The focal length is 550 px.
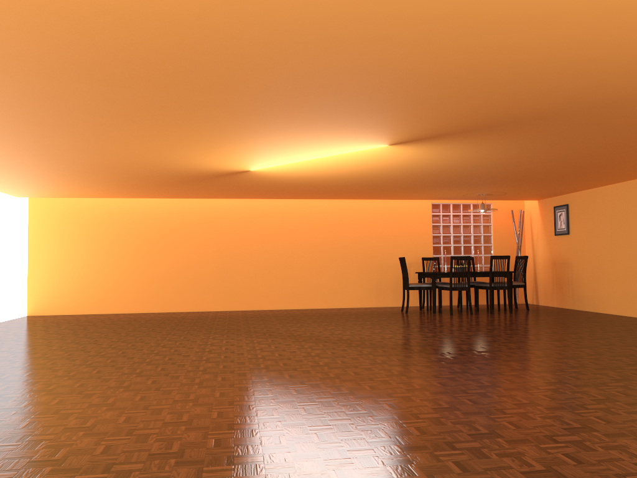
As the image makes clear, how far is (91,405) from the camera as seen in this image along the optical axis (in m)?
2.82

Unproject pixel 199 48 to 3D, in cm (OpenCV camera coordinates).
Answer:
(-55, -89, 256)

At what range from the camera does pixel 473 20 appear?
2309 millimetres

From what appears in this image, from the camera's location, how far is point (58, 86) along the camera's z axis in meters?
3.08

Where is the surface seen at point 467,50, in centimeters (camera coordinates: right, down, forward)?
(71, -90, 263)

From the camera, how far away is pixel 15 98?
3.28m

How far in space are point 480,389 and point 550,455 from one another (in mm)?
1069

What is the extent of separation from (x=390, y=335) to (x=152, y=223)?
15.4 ft

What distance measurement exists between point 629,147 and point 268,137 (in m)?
3.22

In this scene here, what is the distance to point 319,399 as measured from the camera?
2887 millimetres

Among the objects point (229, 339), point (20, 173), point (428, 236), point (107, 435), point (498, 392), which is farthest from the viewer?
point (428, 236)

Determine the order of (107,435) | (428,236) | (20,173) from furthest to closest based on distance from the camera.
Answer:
(428,236)
(20,173)
(107,435)

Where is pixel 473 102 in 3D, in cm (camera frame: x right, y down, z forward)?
(98, -86, 348)

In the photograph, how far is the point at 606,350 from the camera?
14.3ft

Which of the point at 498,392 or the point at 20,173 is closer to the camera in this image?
the point at 498,392

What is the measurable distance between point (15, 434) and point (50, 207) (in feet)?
22.0

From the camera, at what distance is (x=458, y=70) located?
9.53 feet

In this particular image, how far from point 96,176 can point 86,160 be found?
36.8 inches

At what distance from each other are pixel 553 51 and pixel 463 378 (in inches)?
75.2

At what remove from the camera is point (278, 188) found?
7244 mm

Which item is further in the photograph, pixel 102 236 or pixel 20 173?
pixel 102 236

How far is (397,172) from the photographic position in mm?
6128
